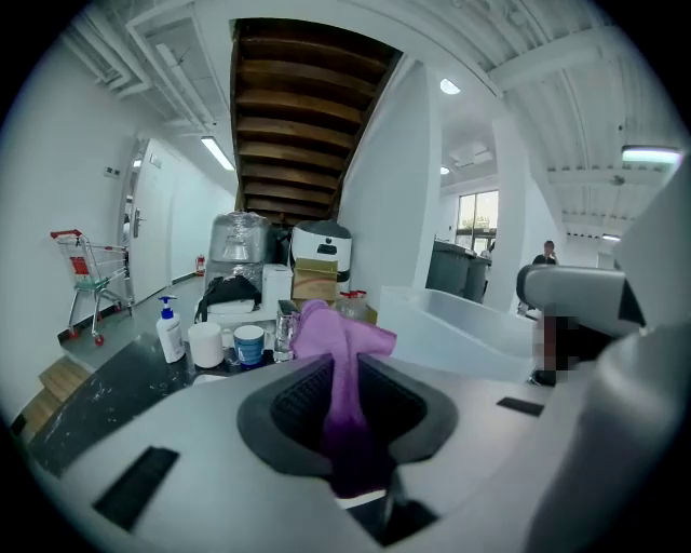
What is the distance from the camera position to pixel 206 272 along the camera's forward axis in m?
1.133

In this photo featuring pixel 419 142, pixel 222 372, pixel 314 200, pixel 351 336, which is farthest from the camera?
pixel 314 200

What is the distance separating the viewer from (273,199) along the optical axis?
6.745ft

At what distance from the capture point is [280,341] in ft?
1.081

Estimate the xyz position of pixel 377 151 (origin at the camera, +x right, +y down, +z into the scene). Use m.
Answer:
(0.302, -1.160, 1.291)

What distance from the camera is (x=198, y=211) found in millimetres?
2438

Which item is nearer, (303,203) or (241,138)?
(241,138)

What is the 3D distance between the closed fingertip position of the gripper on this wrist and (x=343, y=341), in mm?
11

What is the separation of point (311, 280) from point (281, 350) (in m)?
0.832

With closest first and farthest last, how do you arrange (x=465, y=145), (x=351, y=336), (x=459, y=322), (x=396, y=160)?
(x=351, y=336) < (x=459, y=322) < (x=396, y=160) < (x=465, y=145)

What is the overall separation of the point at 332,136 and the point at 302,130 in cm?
29.3

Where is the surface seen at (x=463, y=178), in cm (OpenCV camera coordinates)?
(498.8, -408.0, 534.2)

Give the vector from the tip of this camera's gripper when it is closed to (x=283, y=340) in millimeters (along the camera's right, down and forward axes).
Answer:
(-144, 91, 223)

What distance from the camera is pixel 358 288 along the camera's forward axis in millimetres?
1478

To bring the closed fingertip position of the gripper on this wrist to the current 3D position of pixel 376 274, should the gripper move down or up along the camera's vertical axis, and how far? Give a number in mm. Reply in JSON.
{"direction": "up", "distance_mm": 58}

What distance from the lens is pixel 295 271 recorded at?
42.44 inches

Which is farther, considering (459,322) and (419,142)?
(419,142)

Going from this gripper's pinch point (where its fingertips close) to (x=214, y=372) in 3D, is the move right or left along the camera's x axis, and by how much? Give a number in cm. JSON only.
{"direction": "left", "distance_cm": 32.7}

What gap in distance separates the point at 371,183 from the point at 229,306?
1509 mm

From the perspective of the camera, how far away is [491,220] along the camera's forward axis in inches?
194.58

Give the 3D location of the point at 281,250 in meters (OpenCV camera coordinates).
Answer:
(-0.839, -0.336, 2.043)

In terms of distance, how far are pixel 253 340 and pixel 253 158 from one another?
197.7 cm

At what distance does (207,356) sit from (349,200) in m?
2.071

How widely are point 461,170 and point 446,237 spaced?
2.970 meters

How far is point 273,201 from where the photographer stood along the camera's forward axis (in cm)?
206.1

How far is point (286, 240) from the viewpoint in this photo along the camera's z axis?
6.688 ft

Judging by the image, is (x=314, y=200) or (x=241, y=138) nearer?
(x=241, y=138)
